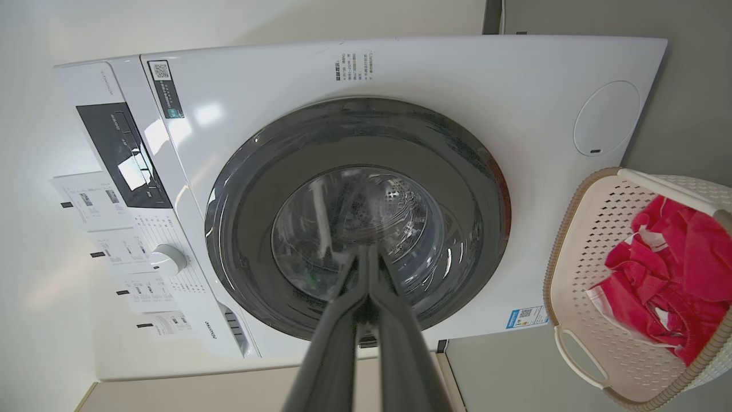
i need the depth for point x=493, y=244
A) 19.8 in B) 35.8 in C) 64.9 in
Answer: A
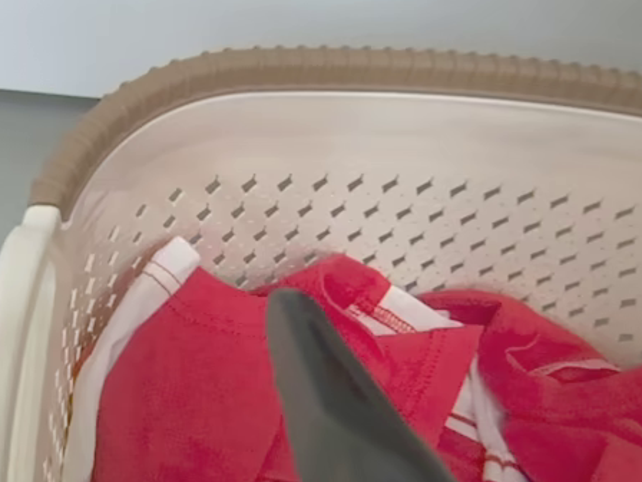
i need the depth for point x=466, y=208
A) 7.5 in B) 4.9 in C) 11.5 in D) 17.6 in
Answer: C
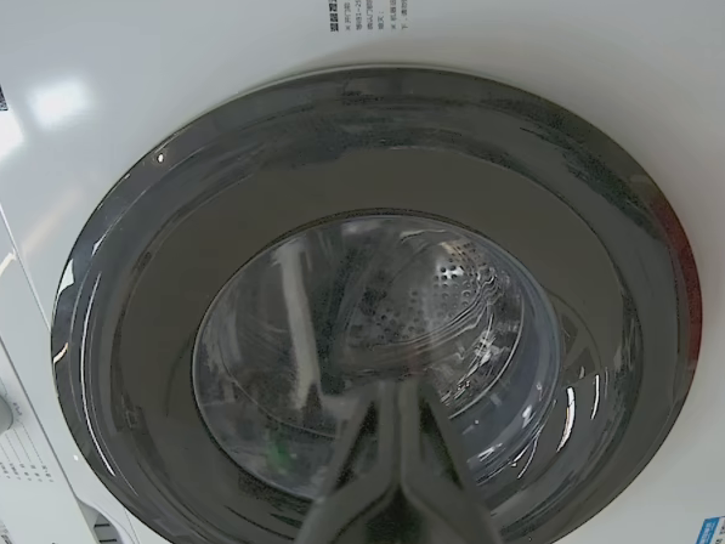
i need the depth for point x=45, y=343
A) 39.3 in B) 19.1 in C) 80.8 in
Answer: B
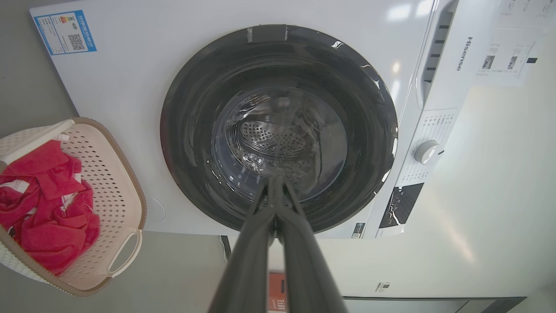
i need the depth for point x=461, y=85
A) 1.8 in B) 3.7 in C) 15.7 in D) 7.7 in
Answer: C
